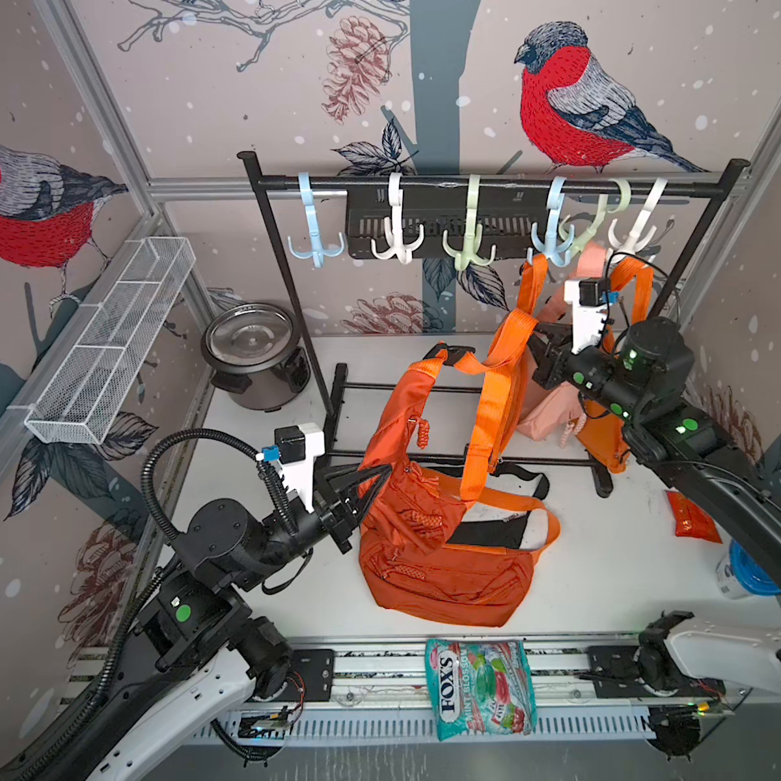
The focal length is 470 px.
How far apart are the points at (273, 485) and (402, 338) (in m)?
0.819
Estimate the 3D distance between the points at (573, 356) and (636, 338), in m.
0.099
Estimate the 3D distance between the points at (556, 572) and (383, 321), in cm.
72.4
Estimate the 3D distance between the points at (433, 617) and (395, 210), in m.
0.645
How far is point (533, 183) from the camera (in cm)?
61.5
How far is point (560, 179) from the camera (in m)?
0.613
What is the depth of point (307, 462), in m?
0.504
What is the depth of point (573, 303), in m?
0.582
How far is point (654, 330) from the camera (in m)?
0.519
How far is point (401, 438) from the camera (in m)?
0.549
